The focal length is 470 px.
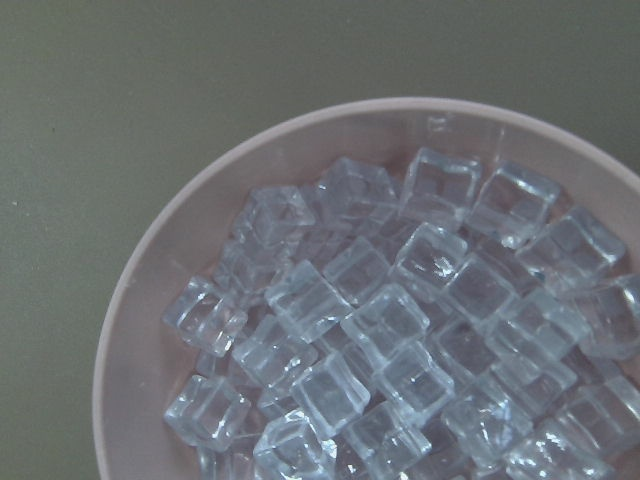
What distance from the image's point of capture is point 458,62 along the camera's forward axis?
0.747 ft

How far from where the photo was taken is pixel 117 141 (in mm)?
260

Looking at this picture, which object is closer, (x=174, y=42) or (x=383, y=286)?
(x=383, y=286)

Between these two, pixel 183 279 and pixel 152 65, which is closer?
pixel 183 279

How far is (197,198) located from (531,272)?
123 millimetres

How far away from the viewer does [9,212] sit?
0.896 feet

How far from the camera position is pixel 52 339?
0.270 meters

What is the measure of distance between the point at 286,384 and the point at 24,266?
18.8cm

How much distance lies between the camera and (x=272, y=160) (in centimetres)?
15.4

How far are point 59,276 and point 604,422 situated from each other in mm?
276

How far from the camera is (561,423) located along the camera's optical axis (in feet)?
0.550

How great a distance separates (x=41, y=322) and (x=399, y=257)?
0.218m

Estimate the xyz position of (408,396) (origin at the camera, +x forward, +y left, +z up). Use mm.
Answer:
(175, -33, -58)

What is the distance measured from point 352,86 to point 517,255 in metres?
0.121

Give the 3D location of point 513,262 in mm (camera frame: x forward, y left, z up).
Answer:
(174, -72, -7)

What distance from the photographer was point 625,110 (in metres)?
0.215

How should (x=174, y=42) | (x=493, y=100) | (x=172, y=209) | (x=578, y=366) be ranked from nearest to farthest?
1. (x=172, y=209)
2. (x=578, y=366)
3. (x=493, y=100)
4. (x=174, y=42)

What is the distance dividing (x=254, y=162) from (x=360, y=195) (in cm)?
4.5

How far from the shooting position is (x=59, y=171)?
267 mm

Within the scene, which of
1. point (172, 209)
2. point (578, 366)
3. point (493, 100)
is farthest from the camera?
point (493, 100)

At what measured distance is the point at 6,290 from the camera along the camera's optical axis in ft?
0.901

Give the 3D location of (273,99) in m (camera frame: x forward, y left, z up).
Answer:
(0.244, 0.025, 0.075)

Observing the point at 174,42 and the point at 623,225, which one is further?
the point at 174,42
